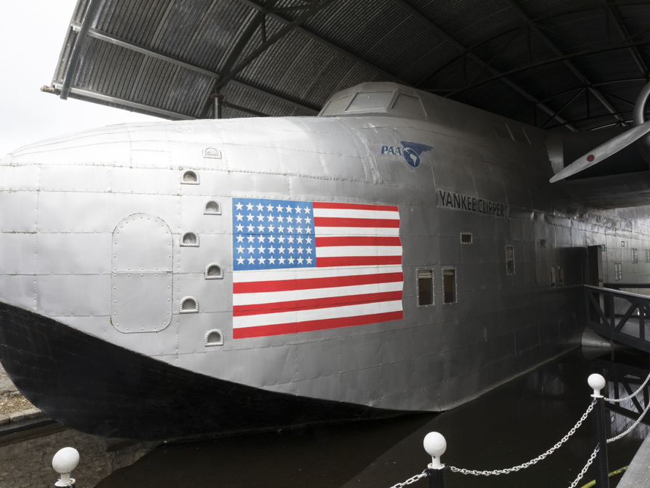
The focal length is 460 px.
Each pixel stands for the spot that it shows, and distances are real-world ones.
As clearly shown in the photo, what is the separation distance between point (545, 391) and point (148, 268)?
7.46m

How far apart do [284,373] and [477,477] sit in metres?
2.56

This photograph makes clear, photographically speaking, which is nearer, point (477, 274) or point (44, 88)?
point (477, 274)

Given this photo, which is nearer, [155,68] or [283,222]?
[283,222]

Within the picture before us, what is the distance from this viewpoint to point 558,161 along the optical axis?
36.9 ft

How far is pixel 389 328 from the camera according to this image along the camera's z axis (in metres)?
6.59

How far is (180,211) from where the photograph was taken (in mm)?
5368

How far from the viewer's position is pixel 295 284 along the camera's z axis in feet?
19.2

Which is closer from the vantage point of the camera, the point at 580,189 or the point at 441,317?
the point at 441,317

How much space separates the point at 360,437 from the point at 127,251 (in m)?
3.92

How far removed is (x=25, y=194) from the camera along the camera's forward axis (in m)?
4.96

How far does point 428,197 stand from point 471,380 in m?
3.18

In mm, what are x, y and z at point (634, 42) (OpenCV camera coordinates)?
(8385, -5448, 12446)

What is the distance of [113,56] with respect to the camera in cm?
1123

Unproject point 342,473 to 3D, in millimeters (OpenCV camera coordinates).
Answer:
(208, 2695, 5416)

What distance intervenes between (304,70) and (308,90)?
890 mm

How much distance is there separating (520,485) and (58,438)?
6835 mm

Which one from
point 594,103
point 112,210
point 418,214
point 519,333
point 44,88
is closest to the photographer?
point 112,210

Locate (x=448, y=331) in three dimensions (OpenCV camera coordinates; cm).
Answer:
(198, 139, 738)

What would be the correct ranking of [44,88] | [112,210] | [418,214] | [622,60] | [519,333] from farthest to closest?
[622,60], [44,88], [519,333], [418,214], [112,210]

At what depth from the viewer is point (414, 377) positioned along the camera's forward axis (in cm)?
681

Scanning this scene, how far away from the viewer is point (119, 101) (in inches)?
492

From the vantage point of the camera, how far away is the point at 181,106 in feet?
45.0
